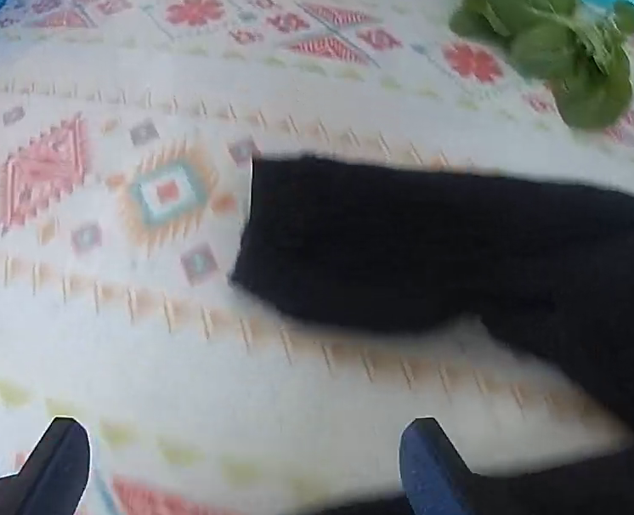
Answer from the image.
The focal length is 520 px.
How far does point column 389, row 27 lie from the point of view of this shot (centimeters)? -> 44 cm
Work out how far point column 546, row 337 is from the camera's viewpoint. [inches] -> 10 in
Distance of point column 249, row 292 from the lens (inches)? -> 11 in
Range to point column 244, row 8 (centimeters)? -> 43 cm
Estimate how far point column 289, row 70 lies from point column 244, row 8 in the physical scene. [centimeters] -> 10 cm
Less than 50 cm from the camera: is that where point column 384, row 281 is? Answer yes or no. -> yes
